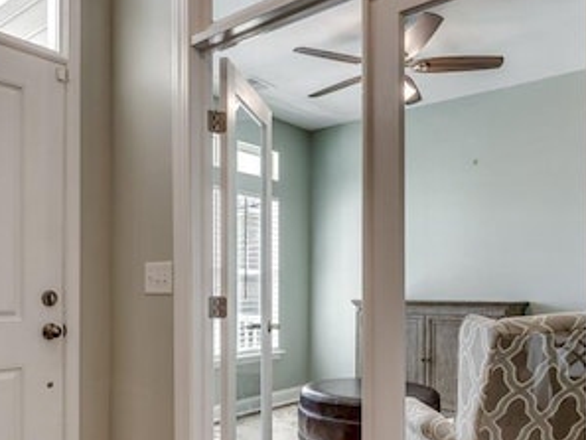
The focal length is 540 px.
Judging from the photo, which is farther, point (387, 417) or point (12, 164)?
point (12, 164)

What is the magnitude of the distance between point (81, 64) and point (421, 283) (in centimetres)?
173

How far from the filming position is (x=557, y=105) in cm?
284

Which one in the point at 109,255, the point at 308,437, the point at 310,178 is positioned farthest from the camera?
the point at 310,178

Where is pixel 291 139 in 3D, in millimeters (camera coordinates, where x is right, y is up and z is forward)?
(-45, 778, 5624)

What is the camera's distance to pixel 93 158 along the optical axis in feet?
7.94

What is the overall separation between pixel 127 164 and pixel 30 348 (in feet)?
2.91

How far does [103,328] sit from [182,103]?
1.04 m

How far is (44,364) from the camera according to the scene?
212cm

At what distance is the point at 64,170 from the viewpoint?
89.8 inches

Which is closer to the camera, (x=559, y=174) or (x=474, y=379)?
(x=474, y=379)

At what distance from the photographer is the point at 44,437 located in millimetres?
2078

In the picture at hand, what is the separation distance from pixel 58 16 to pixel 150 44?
1.39ft

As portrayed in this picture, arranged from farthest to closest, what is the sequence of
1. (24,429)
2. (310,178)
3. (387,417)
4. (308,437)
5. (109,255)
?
(310,178), (308,437), (109,255), (24,429), (387,417)

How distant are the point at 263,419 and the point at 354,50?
8.68 feet

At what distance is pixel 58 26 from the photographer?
7.82ft

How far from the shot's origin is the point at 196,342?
6.80 ft

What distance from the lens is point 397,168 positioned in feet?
5.54

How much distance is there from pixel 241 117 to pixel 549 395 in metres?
1.71

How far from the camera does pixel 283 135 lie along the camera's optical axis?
5520 millimetres

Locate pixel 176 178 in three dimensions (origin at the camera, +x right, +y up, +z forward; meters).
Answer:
(-0.47, 0.15, 2.18)

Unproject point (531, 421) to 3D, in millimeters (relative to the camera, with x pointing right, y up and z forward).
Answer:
(760, -652, 1720)

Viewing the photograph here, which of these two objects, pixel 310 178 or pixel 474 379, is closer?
pixel 474 379
